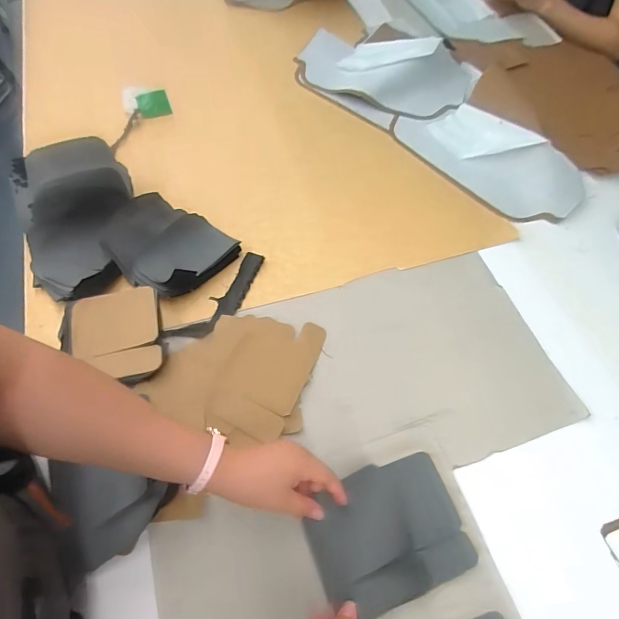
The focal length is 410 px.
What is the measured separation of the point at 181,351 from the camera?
0.56 meters

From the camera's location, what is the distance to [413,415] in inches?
21.75

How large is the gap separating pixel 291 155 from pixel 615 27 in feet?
3.14

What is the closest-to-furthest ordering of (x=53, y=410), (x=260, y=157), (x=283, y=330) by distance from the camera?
(x=53, y=410) < (x=283, y=330) < (x=260, y=157)

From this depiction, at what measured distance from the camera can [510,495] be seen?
1.692ft

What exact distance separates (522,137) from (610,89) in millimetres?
295

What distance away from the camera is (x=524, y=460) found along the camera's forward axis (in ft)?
1.74

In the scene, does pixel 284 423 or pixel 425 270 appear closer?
pixel 284 423

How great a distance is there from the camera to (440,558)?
466 millimetres

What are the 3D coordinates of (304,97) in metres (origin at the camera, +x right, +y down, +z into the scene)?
(-0.012, -0.456, 0.887)

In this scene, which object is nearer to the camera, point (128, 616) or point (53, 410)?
point (53, 410)

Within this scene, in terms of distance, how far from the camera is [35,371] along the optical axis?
1.014ft

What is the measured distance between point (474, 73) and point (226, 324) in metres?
0.82

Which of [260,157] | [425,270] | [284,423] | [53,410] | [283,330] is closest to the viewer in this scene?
[53,410]

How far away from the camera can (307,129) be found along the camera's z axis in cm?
82.8

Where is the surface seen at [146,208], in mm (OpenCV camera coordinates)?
(-255, -158, 640)

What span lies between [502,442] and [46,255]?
2.274 ft

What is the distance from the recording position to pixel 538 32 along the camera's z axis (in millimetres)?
1061

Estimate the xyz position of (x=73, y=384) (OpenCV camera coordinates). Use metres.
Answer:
(-0.188, 0.060, 0.325)

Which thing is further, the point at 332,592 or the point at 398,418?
the point at 398,418

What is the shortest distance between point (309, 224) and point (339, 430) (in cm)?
35.3

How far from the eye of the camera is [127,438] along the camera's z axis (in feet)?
1.13

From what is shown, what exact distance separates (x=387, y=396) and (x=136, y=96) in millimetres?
737
